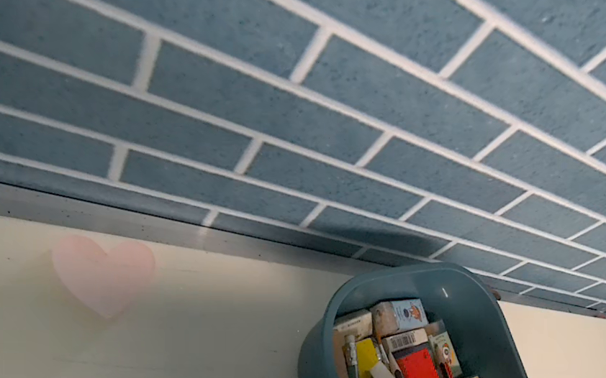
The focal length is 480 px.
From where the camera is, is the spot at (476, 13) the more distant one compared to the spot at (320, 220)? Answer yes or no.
No.

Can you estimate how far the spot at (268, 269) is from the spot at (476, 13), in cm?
Around 22.4 centimetres.

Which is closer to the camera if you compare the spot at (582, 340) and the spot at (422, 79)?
The spot at (422, 79).

